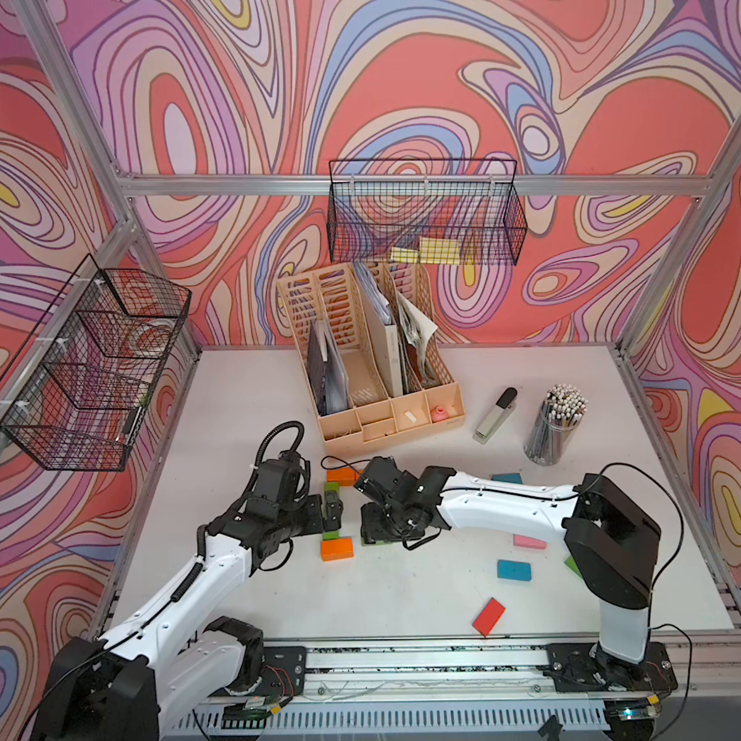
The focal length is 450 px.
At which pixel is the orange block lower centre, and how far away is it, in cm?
(339, 549), 87.8 cm
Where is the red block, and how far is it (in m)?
(491, 613), 0.808 m
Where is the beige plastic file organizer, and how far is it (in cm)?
(378, 367), 105.8 cm
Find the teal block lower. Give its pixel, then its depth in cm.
(520, 572), 85.1 cm
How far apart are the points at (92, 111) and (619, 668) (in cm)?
125.4
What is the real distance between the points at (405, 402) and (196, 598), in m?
0.61
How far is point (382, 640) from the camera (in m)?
0.81
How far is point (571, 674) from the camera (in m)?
0.74
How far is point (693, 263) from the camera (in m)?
1.00
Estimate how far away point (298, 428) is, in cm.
71.6
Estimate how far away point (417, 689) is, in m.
0.74
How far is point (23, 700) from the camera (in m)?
0.69
